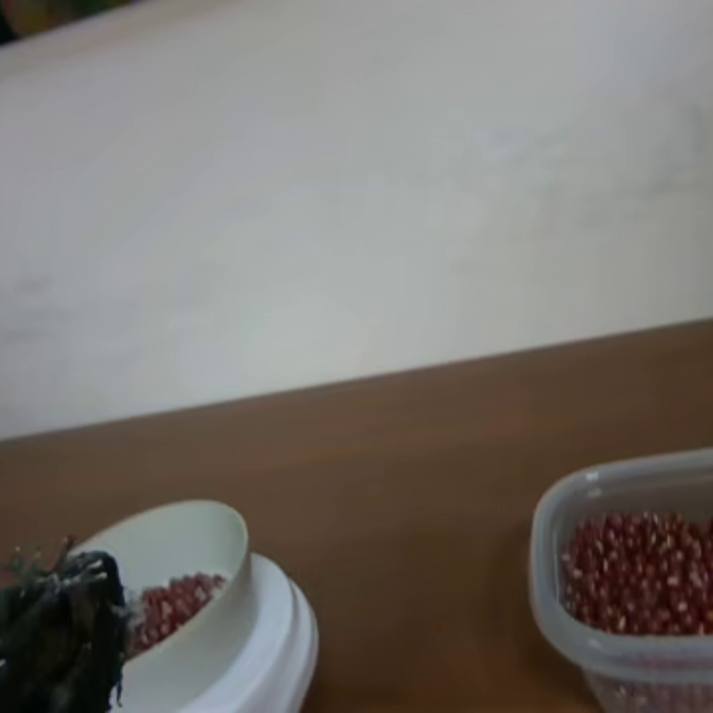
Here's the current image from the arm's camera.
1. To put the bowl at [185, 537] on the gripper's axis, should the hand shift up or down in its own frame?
The gripper should go down.
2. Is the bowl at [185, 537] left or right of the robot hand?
That's left.
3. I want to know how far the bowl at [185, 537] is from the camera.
It's about 0.367m away.
